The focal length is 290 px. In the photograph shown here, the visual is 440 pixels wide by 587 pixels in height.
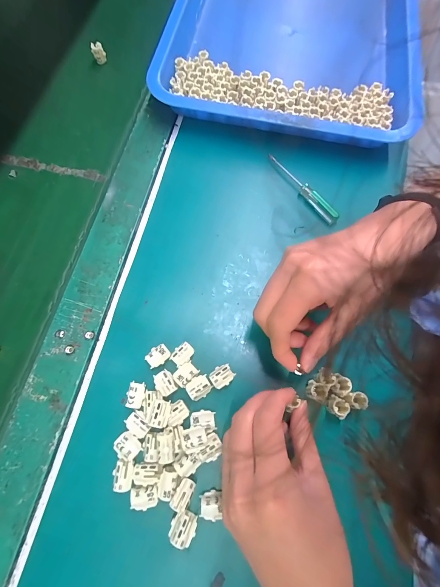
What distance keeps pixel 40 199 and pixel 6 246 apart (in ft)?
0.235

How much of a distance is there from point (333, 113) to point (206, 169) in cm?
17.3

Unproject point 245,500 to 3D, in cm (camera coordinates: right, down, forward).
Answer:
(1.6, 13.1, 18.2)

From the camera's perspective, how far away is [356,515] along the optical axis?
0.207 metres

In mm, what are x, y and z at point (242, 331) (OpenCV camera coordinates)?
(23, 38, 294)

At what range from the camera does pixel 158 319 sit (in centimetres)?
29.9

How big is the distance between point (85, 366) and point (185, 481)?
137 mm

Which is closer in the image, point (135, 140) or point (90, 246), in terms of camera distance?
point (90, 246)

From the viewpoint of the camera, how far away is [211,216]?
34.6 cm

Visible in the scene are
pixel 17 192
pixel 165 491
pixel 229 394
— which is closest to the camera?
pixel 165 491

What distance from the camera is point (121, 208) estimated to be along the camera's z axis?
1.100ft

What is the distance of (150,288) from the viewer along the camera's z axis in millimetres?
308

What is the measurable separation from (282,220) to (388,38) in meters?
0.354

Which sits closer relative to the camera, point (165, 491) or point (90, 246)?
point (165, 491)

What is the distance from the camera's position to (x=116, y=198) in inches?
13.33

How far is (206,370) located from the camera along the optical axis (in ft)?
0.916

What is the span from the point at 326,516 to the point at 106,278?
0.900ft

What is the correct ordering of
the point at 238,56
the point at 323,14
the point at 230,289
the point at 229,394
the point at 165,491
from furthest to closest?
the point at 238,56, the point at 323,14, the point at 230,289, the point at 229,394, the point at 165,491

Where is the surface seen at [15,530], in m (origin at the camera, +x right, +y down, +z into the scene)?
(-0.165, 0.191, 0.231)

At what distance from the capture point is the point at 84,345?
11.16 inches

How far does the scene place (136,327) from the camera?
0.295 meters

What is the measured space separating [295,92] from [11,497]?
1.703ft
